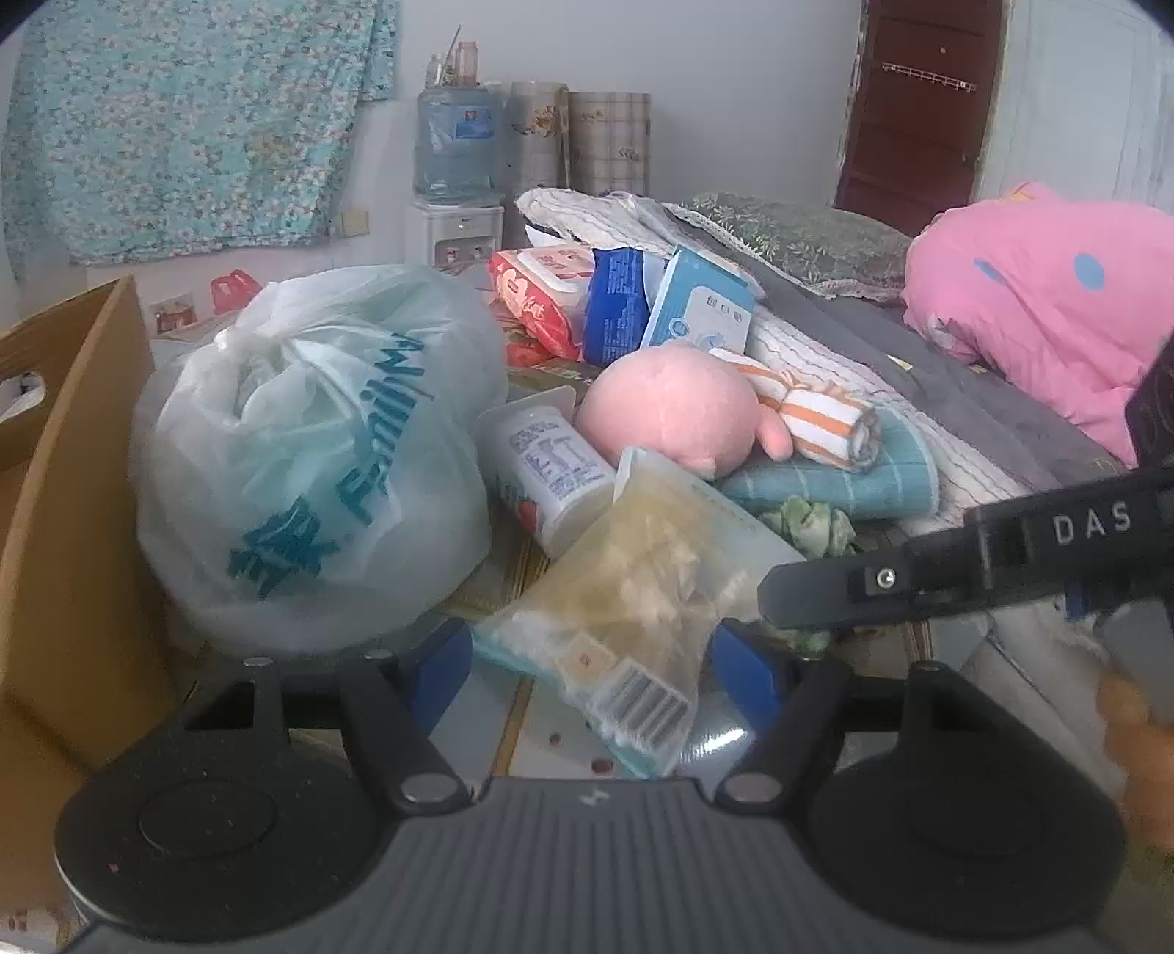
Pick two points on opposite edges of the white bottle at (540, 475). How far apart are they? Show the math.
True size ≈ 5.1 cm
Edges: (501, 497), (593, 448)
Size in pixels = √((593 - 501)² + (497 - 448)²) = 104 px
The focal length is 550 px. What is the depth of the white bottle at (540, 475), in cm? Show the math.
Depth = focal length · true size / size in pixels = 550 · 5.1 / 104 = 27.0 cm
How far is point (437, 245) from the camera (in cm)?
149.9
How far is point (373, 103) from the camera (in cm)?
128.2
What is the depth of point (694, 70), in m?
1.61
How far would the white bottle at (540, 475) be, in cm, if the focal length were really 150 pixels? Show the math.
Depth = focal length · true size / size in pixels = 150 · 5.1 / 104 = 7.4 cm
